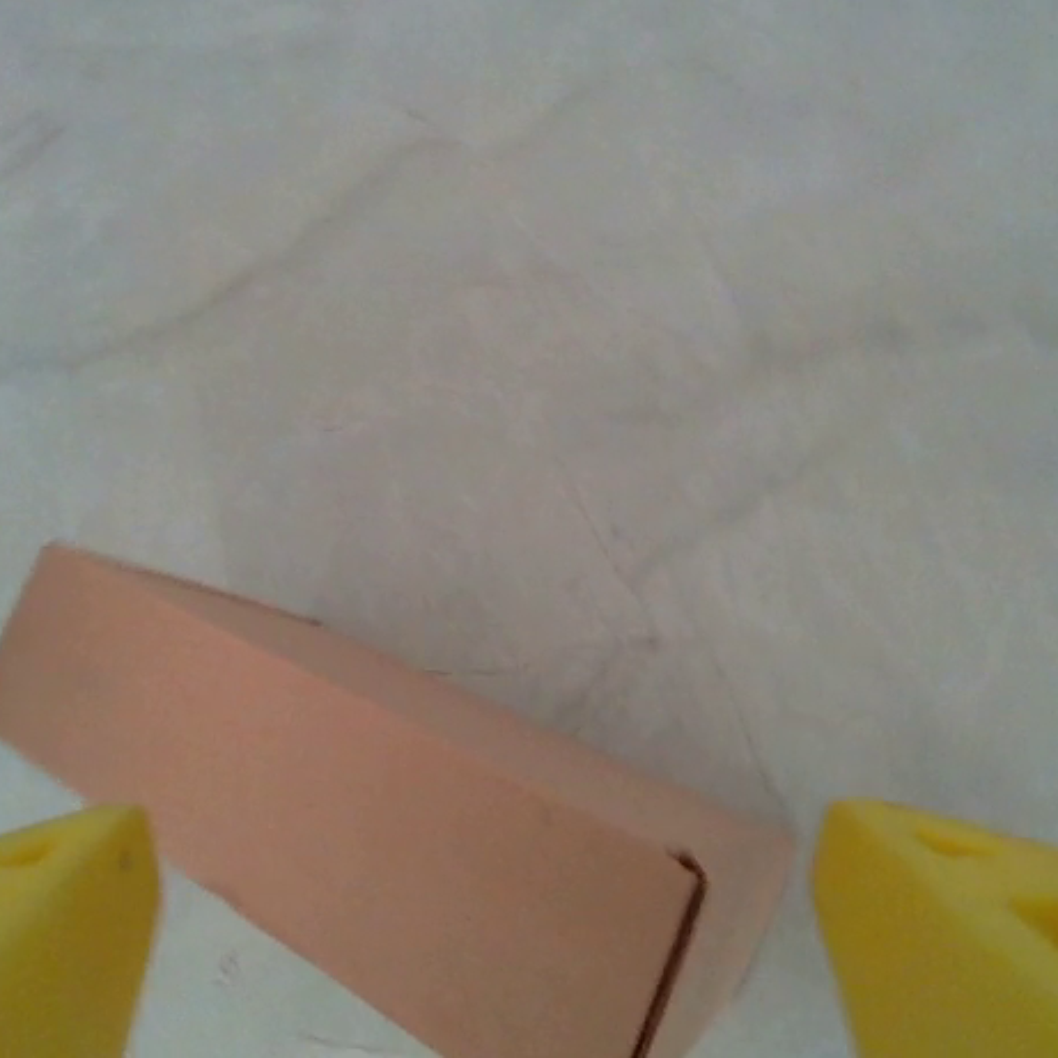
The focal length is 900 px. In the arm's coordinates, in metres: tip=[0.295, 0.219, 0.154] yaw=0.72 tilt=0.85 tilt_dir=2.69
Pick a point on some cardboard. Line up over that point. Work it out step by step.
Cardboard: pixel (529, 898)
Going straight down, the gripper lands at: (593, 836)
Gap right in the picture ~ -0.010 m
Gap up in the picture ~ -0.008 m
Picture right, in the arm's axes = (cos(yaw), sin(yaw)) = (cos(0.72), sin(0.72)) = (0.752, 0.659)
Picture up, in the arm's axes = (-sin(yaw), cos(yaw)) = (-0.659, 0.752)
Move = gap right * picture right + gap up * picture up = -0.010 * (0.752, 0.659) + (-0.008) * (-0.659, 0.752) = (-0.002, -0.013) m
New position = tip + move = (0.295, 0.219) + (-0.002, -0.013) = (0.293, 0.206) m
Length of the move = sqrt((-0.002)**2 + (-0.013)**2) = 0.013 m
Lined up before moving (within 0.02 m)? 0.013 < 0.02, so yes
